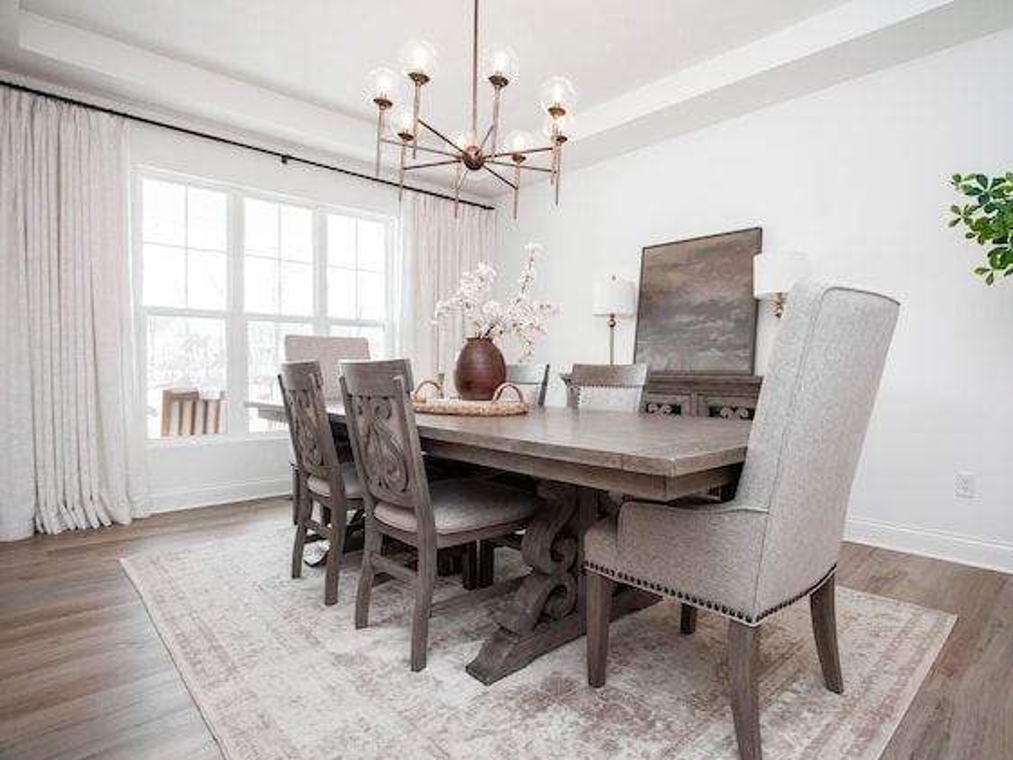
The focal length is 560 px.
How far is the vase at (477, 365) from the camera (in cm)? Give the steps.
Endpoints: (480, 337), (480, 401)
Physical size ≈ 28.2 cm
Apparent size = 401 − 337 = 64 px
Distance from the camera = focal length × physical size / apparent size = 560 × 28.2 / 64 = 246.8 cm
